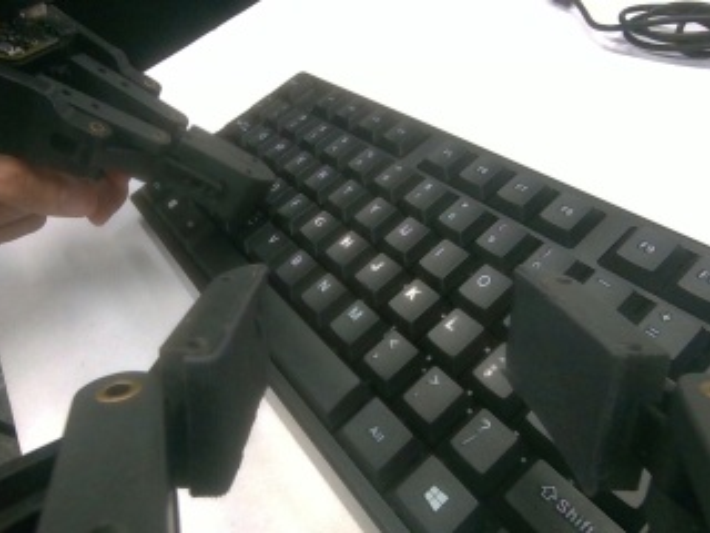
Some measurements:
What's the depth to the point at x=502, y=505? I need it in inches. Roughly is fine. about 5 inches
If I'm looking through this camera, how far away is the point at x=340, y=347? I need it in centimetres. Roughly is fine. about 16 centimetres
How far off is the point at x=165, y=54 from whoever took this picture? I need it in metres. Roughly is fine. about 0.48 metres
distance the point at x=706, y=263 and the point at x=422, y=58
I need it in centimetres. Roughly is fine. about 21 centimetres
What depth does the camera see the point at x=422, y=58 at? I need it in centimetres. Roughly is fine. about 30 centimetres
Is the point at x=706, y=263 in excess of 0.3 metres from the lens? no
